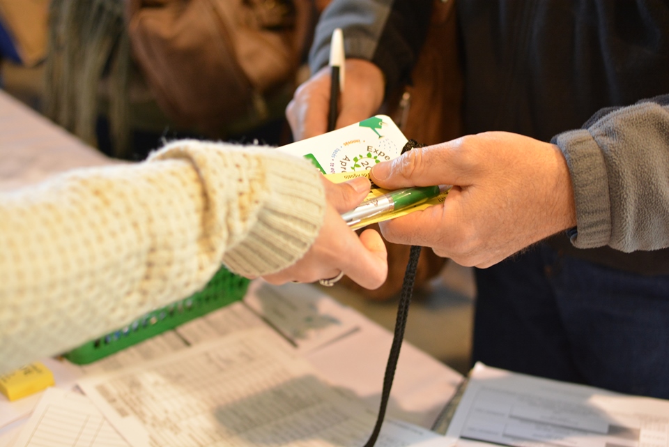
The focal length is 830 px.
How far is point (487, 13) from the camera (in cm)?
84.3
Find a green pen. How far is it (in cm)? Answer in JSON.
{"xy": [393, 201], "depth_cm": 68.3}
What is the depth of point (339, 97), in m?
0.852
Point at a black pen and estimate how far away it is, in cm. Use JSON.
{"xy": [336, 75], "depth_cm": 84.4}
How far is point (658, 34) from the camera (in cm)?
73.6
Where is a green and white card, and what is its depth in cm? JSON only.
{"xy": [352, 146], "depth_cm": 72.9}
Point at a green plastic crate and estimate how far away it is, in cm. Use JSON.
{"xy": [164, 318], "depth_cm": 86.6}
